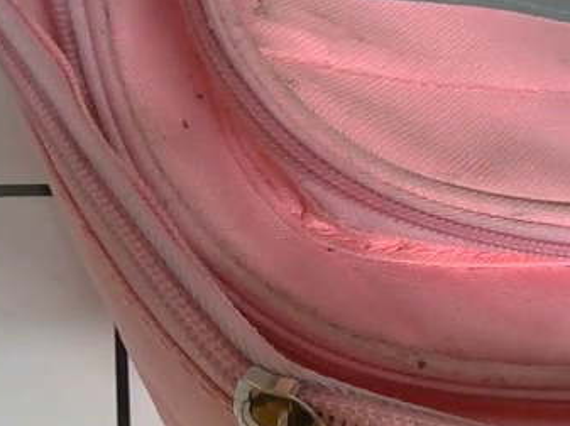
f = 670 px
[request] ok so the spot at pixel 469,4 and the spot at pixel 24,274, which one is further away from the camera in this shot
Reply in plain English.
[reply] Of the spot at pixel 469,4 and the spot at pixel 24,274, the one with the larger depth is the spot at pixel 24,274.
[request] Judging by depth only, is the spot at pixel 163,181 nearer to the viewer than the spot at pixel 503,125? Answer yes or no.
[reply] Yes
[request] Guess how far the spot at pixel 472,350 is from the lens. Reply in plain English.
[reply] From the lens, the spot at pixel 472,350 is about 124mm away.
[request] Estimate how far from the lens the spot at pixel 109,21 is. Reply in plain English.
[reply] The camera sees the spot at pixel 109,21 at a depth of 119mm.
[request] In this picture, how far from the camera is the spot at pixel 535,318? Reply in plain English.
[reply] The picture puts the spot at pixel 535,318 at a depth of 133mm.
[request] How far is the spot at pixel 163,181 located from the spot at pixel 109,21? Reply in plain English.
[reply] The Euclidean distance from the spot at pixel 163,181 to the spot at pixel 109,21 measures 31mm.
